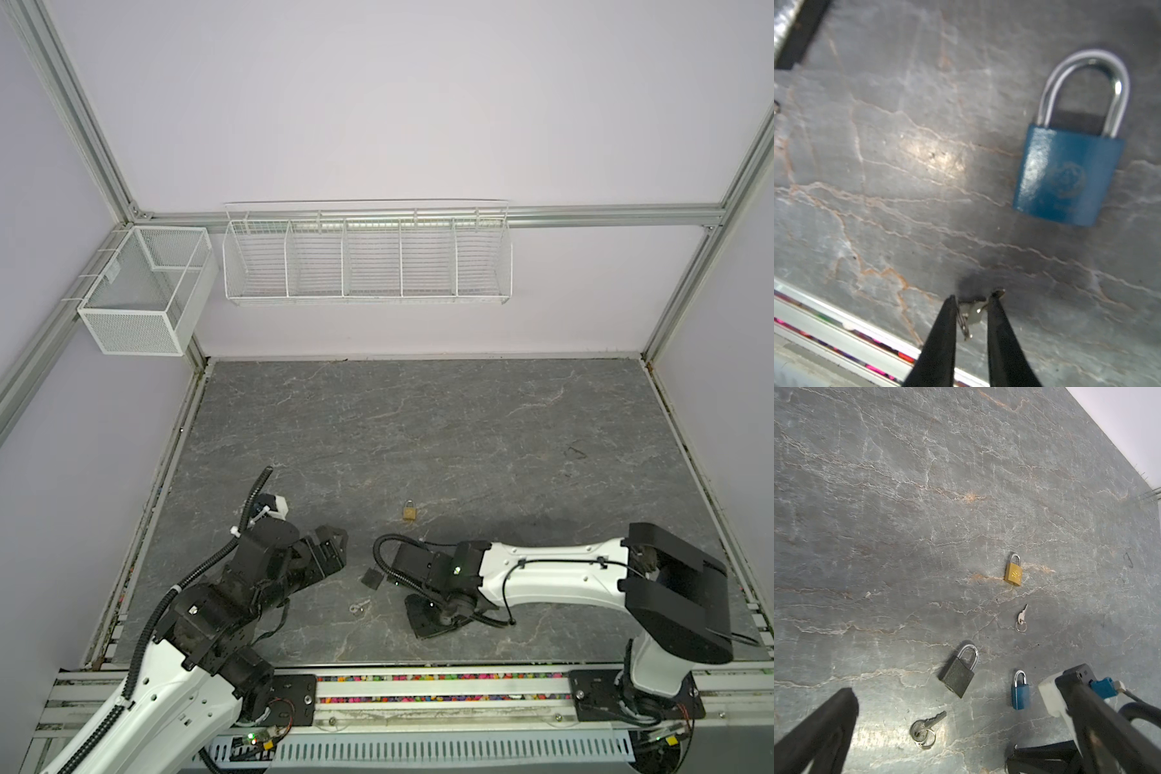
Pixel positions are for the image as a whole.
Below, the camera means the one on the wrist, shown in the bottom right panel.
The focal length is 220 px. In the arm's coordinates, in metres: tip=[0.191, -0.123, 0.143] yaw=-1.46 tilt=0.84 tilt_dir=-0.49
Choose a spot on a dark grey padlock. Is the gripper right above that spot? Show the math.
Dark grey padlock: at (958, 675)
Spot straight below the gripper: (880, 661)
Error right in the image ≈ 0.079 m
Error up in the image ≈ -0.019 m
Image right, in the arm's axes = (cos(yaw), sin(yaw)) = (cos(-1.46), sin(-1.46)) = (0.111, -0.994)
Image up, in the arm's axes = (-sin(yaw), cos(yaw)) = (0.994, 0.111)
Move = error right * image right + error up * image up = 0.079 * (0.111, -0.994) + (-0.019) * (0.994, 0.111) = (-0.010, -0.081) m
Target = tip + move = (0.191, -0.123) + (-0.010, -0.081) = (0.181, -0.204) m
Length of the move = sqrt((-0.010)^2 + (-0.081)^2) = 0.082 m
Lined up (within 0.02 m)? 0.082 >= 0.02, so no
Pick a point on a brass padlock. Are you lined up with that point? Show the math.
Brass padlock: at (1013, 573)
Spot straight below the gripper: (880, 661)
Error right in the image ≈ 0.168 m
Error up in the image ≈ 0.095 m
Image right, in the arm's axes = (cos(yaw), sin(yaw)) = (cos(-1.46), sin(-1.46)) = (0.111, -0.994)
Image up, in the arm's axes = (-sin(yaw), cos(yaw)) = (0.994, 0.111)
Move = error right * image right + error up * image up = 0.168 * (0.111, -0.994) + 0.095 * (0.994, 0.111) = (0.113, -0.156) m
Target = tip + move = (0.191, -0.123) + (0.113, -0.156) = (0.304, -0.279) m
Length of the move = sqrt(0.113^2 + (-0.156)^2) = 0.193 m
Lined up (within 0.02 m)? 0.193 >= 0.02, so no
